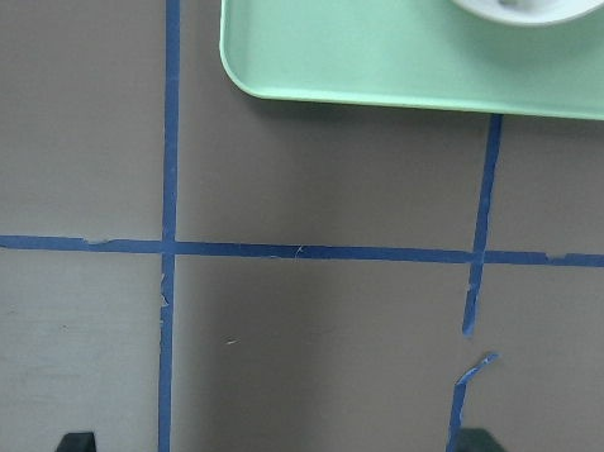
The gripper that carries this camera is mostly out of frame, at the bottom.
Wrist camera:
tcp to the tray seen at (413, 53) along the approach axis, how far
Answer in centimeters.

It's 30.6cm.

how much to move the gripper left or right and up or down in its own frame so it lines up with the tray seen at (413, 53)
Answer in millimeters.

Go 112mm to the right and 158mm up.

